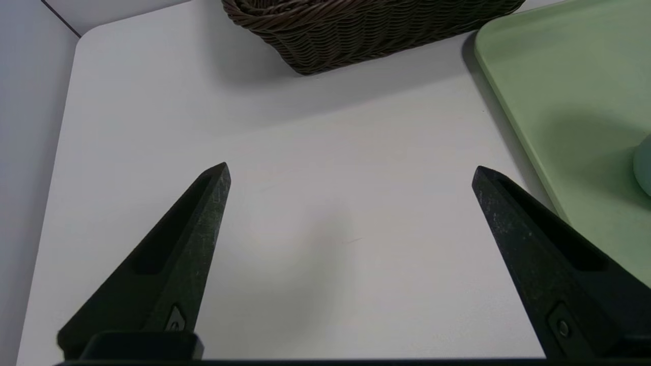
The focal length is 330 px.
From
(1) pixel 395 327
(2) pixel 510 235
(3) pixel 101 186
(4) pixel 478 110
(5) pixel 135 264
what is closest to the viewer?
(5) pixel 135 264

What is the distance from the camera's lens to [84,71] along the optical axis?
380 mm

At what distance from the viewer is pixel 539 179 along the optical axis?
0.828 feet

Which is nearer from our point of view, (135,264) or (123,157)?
(135,264)

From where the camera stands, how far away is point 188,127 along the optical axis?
323mm

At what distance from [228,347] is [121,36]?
38.6cm

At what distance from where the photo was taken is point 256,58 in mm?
348

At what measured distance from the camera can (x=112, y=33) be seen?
0.402m

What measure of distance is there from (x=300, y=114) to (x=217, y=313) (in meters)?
0.185

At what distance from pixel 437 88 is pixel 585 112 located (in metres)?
0.119

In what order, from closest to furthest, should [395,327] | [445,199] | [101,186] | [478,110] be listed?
1. [395,327]
2. [445,199]
3. [478,110]
4. [101,186]

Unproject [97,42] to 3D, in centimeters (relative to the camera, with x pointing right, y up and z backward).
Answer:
(-28.0, 17.5, -39.9)

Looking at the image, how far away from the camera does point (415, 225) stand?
251mm

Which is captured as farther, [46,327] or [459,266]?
[46,327]

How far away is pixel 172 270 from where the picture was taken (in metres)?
0.075

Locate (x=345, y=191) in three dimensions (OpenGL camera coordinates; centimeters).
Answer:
(1.7, -0.6, -27.1)

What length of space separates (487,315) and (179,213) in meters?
0.212

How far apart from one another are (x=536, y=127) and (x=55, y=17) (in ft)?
1.754

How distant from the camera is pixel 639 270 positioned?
8.46 inches

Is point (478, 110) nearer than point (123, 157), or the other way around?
point (478, 110)

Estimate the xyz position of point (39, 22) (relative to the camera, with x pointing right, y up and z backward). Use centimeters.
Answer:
(-32.0, 18.2, -36.4)

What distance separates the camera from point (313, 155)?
0.289 meters

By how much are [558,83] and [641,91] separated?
0.061 m
